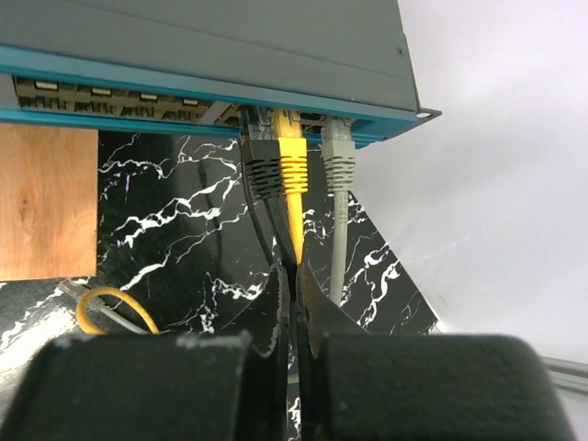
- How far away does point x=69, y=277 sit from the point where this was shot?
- 34.6cm
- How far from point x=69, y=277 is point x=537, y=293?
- 50.3cm
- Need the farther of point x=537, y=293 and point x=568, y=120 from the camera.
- point x=537, y=293
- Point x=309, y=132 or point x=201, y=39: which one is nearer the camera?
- point x=201, y=39
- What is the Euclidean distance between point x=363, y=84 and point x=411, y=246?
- 39.1cm
